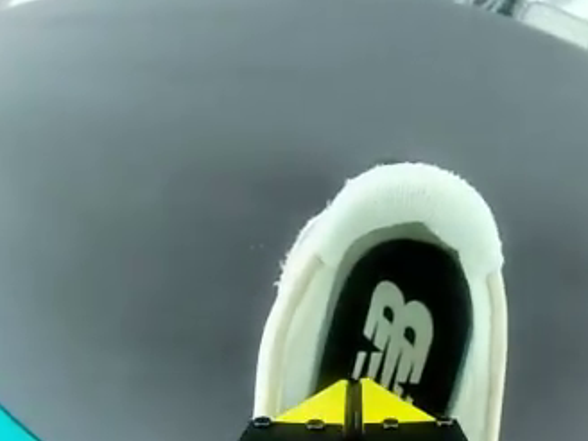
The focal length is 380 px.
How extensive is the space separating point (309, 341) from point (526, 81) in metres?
0.20

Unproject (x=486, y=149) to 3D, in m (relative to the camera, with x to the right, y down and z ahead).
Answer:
(0.109, -0.042, 0.194)

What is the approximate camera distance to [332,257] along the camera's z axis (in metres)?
0.11

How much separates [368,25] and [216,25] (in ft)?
0.35

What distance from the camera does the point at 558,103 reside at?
0.19 meters

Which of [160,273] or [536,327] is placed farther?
[160,273]

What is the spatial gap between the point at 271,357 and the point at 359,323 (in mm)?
37

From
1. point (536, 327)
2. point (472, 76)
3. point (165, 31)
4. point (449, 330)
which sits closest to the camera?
point (449, 330)

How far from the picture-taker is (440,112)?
203 mm

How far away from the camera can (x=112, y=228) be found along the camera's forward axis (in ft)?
0.76

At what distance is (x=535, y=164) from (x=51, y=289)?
13.18 inches

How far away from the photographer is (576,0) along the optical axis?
62.6 cm

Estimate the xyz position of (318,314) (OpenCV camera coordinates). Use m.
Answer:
(0.008, 0.032, 0.124)

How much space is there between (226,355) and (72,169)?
0.583 feet

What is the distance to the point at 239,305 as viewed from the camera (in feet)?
0.67

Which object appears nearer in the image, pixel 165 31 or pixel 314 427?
pixel 314 427

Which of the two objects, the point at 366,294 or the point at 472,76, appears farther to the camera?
the point at 472,76

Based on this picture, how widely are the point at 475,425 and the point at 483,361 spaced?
23 millimetres

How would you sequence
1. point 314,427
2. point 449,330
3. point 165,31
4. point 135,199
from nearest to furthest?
point 314,427, point 449,330, point 135,199, point 165,31

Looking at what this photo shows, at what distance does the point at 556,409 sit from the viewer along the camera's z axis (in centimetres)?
15.9

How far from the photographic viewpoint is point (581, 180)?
0.18 m

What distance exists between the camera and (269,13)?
0.24 meters

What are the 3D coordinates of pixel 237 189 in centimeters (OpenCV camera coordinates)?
(-3.3, -1.8, 21.8)
